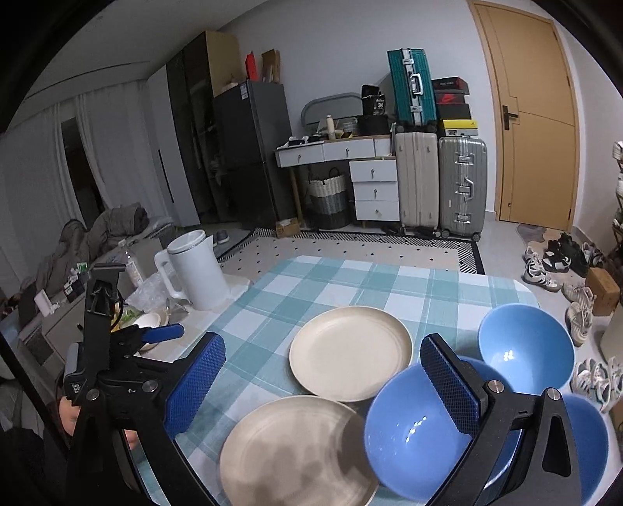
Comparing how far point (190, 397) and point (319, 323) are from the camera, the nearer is point (190, 397).
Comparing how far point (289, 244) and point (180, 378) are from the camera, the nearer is point (180, 378).
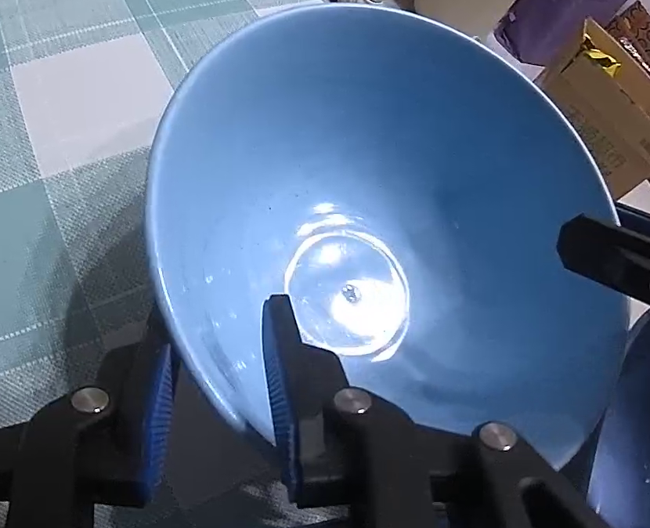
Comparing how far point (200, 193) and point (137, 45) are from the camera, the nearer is point (200, 193).
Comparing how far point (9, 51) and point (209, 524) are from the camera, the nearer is point (209, 524).
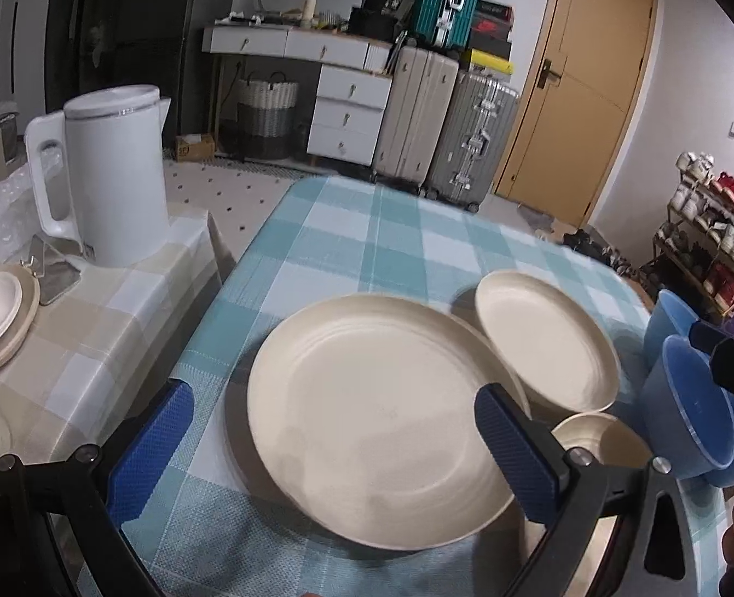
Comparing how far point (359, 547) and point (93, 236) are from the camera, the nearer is point (359, 547).
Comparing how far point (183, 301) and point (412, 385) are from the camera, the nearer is point (412, 385).
